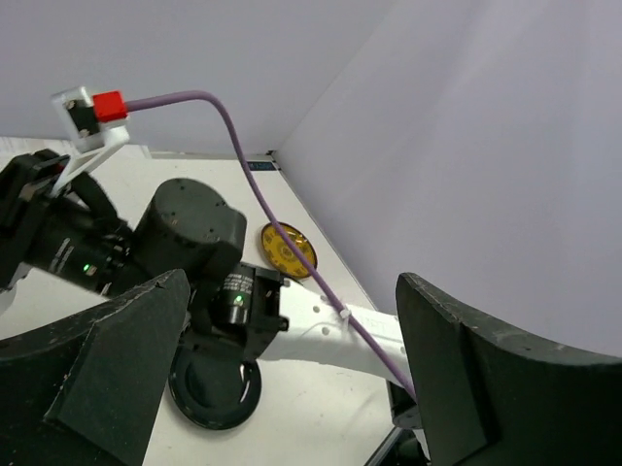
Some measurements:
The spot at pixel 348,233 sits 39.9 inches from the camera.
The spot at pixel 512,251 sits 30.9 inches from the camera.
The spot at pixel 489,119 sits 30.6 inches from the camera.
